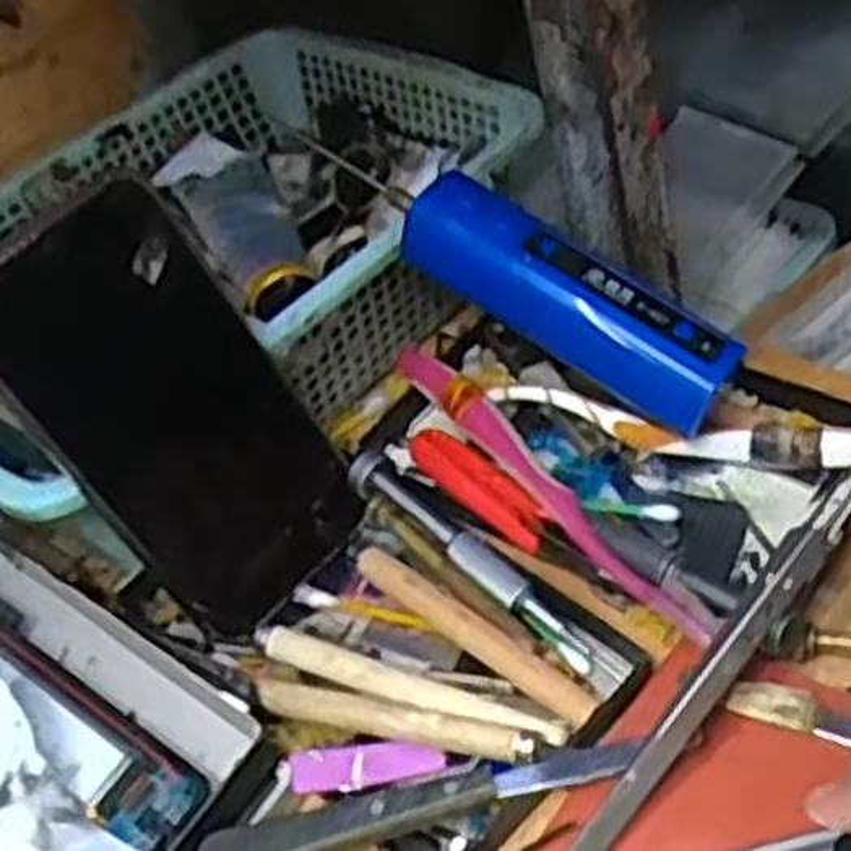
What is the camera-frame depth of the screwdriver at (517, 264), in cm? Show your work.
Edges: (290, 129), (718, 396)
Actual span across the view ≈ 18.7 cm
Apparent span = √((718 - 290)² + (396 - 129)²) = 504 px
Focal length ≈ 1220 px
Distance from the camera = focal length × actual span / apparent span = 1220 × 18.7 / 504 = 45.3 cm
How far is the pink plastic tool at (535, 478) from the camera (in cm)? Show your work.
Edges: (405, 348), (705, 644)
Actual span across the view ≈ 14.8 cm
Apparent span = √((705 - 405)² + (644 - 348)²) = 421 px
Distance from the camera = focal length × actual span / apparent span = 1220 × 14.8 / 421 = 42.9 cm
